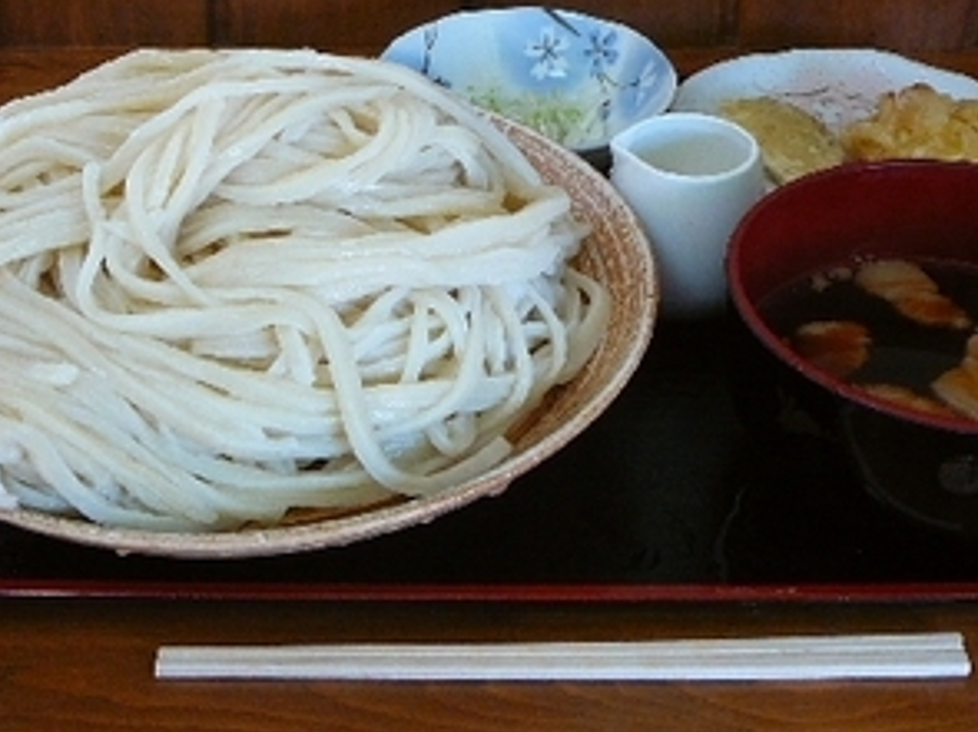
Checking the pile of white udon noodles against the white plate, the one with less depth is the pile of white udon noodles.
Looking through the camera, the disposable chopsticks are about 609 millimetres away.
Straight-line distance, the surface at (x=472, y=183) to the white ceramic cup at (x=687, y=200): 67 millimetres.
The camera's distance to the red lacquer tray comes out to 643 millimetres.
The white ceramic cup has a depth from the camera of 697 millimetres.
The distance between the lens and the surface at (x=472, y=183) is 685 millimetres.
Measured from the camera, the small blue and white bowl is 836 millimetres away.
